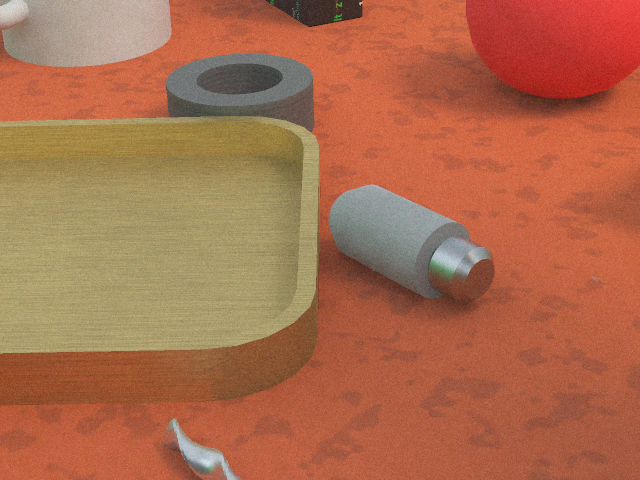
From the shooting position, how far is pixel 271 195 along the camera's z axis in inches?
15.87

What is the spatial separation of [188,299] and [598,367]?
4.48 inches

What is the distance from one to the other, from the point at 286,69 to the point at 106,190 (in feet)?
0.299

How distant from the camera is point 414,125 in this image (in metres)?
0.459

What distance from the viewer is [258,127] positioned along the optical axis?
1.400 ft

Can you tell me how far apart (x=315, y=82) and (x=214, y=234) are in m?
0.140

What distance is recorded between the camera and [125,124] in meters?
0.428

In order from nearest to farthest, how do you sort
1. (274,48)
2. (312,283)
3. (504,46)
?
(312,283) → (504,46) → (274,48)

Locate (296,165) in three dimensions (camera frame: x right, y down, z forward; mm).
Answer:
(-8, -26, 421)

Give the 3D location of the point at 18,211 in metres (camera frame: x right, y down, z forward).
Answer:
(-0.097, -0.009, 0.398)

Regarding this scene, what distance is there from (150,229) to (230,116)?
6.5cm

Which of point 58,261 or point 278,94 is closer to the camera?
point 58,261

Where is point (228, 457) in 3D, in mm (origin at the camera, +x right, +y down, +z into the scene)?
(-21, 51, 288)

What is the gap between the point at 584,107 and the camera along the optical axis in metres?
0.470

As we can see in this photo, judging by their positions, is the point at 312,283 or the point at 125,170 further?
the point at 125,170

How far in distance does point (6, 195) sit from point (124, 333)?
101 mm

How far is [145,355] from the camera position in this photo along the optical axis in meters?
0.301

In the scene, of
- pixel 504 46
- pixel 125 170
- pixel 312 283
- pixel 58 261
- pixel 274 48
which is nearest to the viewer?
pixel 312 283

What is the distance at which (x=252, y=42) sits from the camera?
54.7cm

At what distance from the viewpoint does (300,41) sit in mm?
546

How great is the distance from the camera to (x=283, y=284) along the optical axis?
35.2 centimetres

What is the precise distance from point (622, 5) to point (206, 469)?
9.79 inches

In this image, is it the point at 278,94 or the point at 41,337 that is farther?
the point at 278,94
